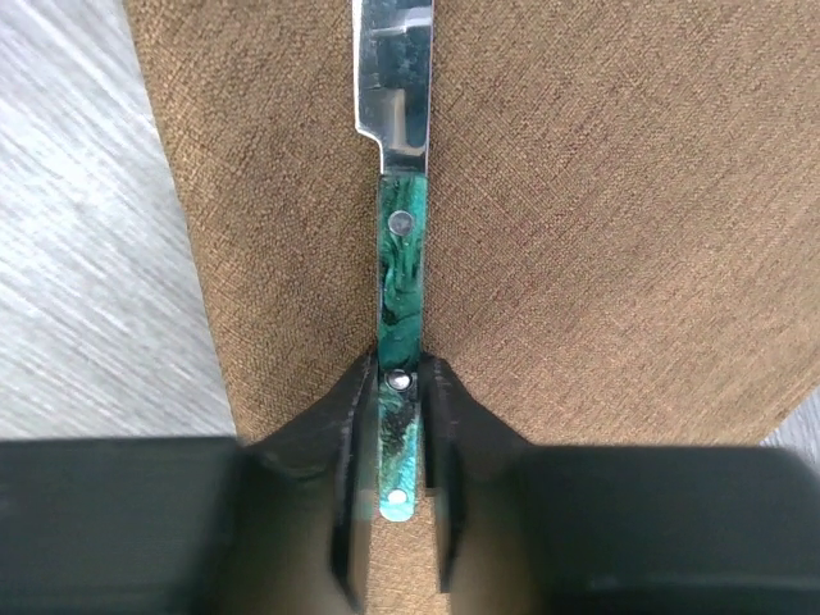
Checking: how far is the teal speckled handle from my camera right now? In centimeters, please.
12.1 cm.

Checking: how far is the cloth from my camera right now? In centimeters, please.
16.2 cm.

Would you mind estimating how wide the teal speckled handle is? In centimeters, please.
1.2 cm.

